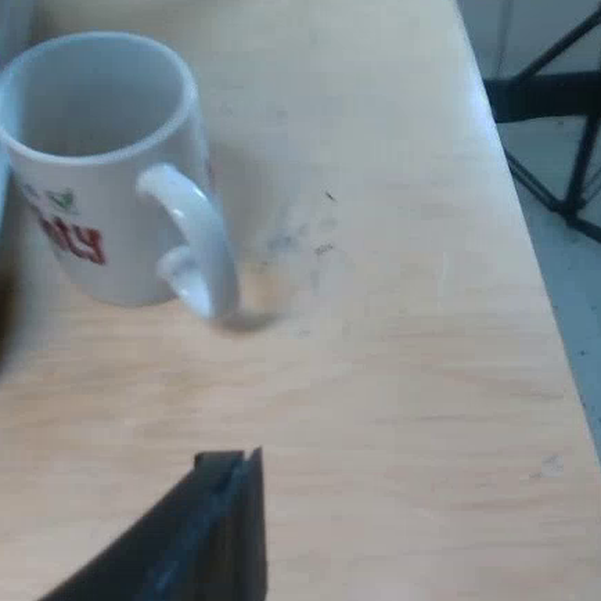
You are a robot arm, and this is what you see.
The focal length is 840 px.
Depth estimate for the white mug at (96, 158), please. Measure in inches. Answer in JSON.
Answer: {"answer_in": 13.1}
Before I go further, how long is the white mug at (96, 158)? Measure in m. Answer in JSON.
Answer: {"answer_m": 0.123}
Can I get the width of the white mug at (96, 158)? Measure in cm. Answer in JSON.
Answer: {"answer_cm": 7.5}
